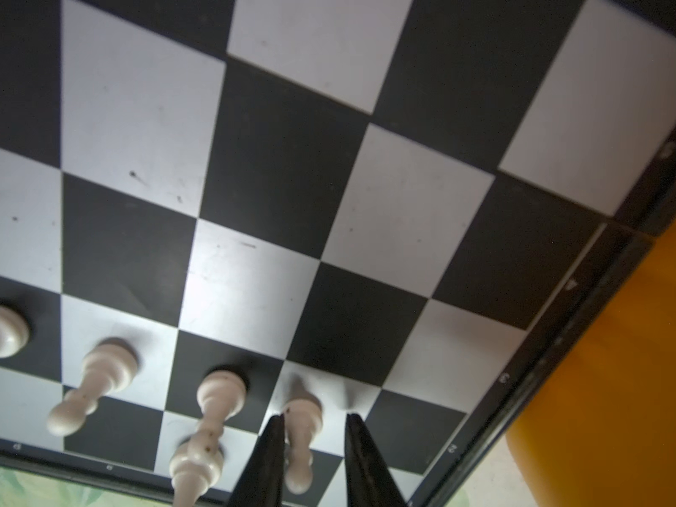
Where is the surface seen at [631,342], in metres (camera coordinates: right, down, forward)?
(0.085, 0.025, 0.089)

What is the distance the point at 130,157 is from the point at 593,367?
147mm

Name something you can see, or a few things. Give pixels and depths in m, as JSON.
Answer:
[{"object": "board", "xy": [251, 281], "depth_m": 0.082}]

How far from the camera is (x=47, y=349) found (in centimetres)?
8.4

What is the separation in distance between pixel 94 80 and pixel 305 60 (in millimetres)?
49

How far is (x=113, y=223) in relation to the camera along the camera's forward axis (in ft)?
0.240

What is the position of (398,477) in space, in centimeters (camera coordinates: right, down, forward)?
(2.5, 8.7, 11.5)

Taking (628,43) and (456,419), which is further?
(456,419)

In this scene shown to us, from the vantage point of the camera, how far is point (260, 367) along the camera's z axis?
0.092 metres

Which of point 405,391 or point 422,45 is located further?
point 405,391

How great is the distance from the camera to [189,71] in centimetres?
6.4

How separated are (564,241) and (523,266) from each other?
0.039 ft

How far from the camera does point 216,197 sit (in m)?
0.074

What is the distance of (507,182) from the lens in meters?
0.079

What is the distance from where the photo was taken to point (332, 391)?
98 millimetres

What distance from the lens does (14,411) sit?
9.2 centimetres

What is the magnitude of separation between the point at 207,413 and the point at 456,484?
10.4 centimetres
